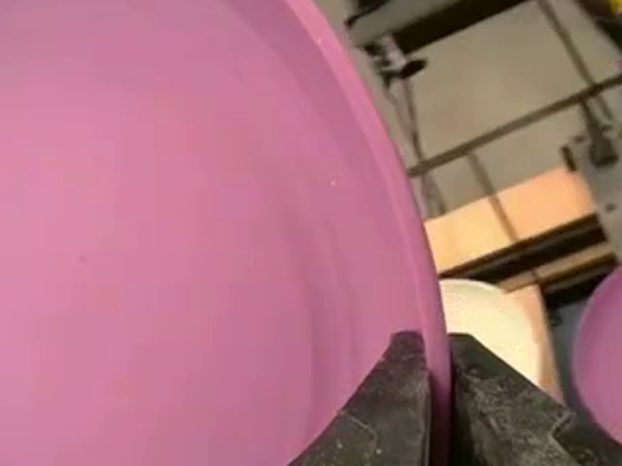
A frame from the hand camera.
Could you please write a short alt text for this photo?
A close-up view from a gripper camera, with a smooth, rounded object held between dark gripper fingers.
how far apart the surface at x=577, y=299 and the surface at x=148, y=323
approx. 42 centimeters
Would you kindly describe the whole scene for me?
A big pink, dish-like object fills the left side of the view, with its curved rim between the dark gripper fingers at the bottom. Behind it are a round off-white item, part of another pinkish-purple round item at the right edge, and some light wood-coloured surfaces. Dark bars and a grey surface appear blurred in the background.
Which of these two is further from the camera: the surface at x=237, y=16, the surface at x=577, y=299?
the surface at x=577, y=299
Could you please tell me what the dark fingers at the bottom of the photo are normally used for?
They are normally used for gripping and holding objects.
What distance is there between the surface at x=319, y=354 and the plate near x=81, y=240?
approx. 7 centimeters
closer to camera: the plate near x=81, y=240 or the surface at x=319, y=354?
the surface at x=319, y=354
